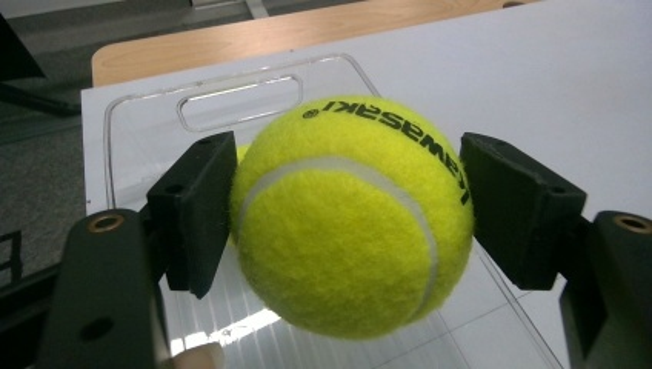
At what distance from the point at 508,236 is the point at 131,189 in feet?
0.832

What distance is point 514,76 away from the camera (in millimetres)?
353

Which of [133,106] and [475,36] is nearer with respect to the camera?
[133,106]

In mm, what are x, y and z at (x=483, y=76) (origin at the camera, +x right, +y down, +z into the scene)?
(166, -115, 350)

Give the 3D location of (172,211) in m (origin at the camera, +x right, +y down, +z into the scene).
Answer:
(-0.034, 0.006, 0.074)

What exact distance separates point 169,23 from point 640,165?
1.708 m

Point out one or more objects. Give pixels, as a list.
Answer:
- tennis ball [349,220]

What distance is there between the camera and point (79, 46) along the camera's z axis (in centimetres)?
137.2

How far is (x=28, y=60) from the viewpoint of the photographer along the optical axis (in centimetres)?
92.3

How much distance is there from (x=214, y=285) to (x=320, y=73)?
0.532 ft

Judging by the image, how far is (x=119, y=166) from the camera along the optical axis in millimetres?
260

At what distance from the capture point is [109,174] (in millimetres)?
170

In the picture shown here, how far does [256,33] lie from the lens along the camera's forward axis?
1.333ft

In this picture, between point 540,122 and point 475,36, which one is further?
point 475,36

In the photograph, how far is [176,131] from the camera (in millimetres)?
282

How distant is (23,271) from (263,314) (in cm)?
100.6

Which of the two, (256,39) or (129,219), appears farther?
(256,39)

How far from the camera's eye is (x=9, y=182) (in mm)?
1002
